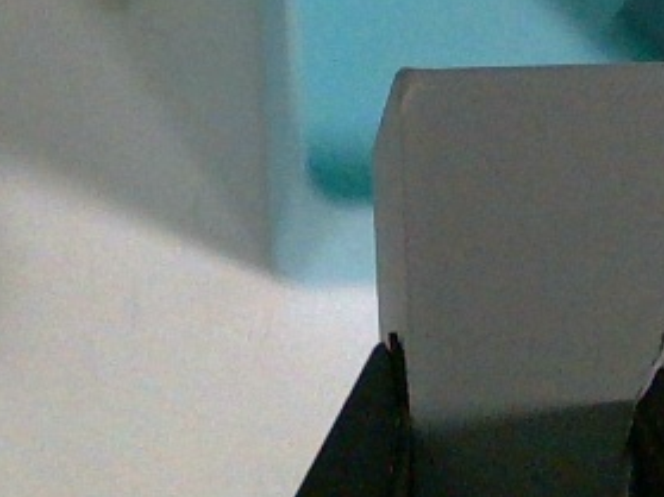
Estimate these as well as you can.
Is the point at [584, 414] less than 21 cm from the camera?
Yes.
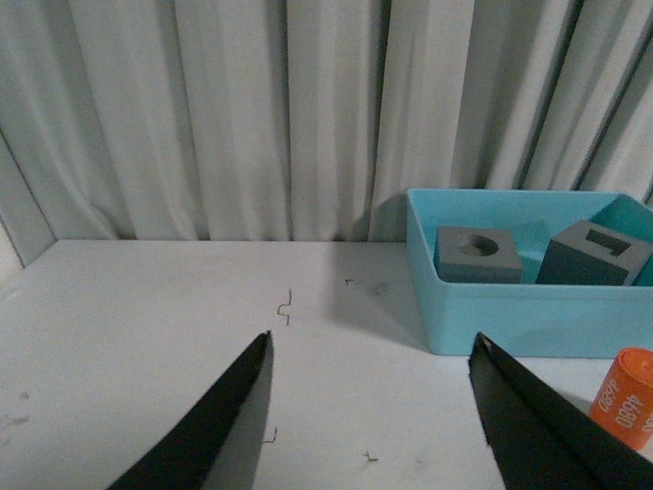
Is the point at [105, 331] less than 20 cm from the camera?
No.
